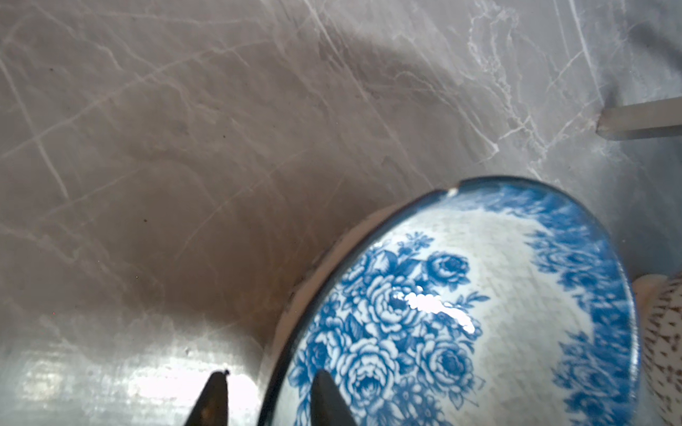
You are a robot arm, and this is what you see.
Of the two, pixel [588, 2] and pixel [62, 99], the farther is pixel [588, 2].
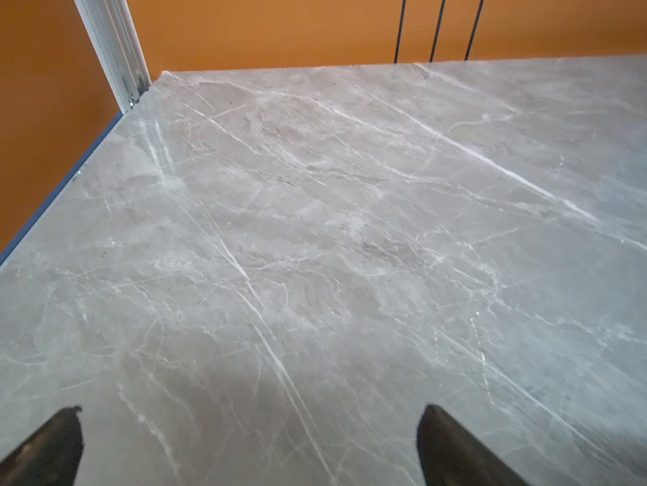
Of the two, pixel [613, 7] and pixel [46, 290], the farther is pixel [613, 7].
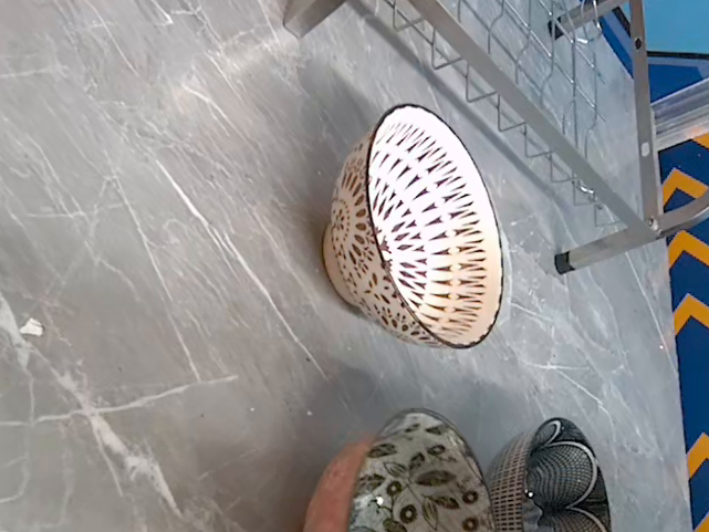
Of the two, pixel [246, 333] and pixel [55, 354], the farther is pixel [246, 333].
